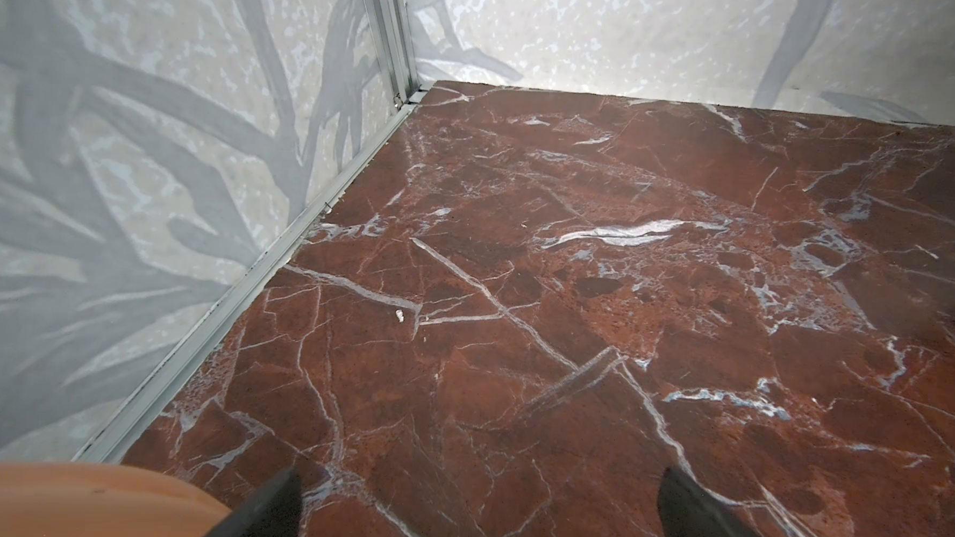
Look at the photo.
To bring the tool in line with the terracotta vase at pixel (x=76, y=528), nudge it left.
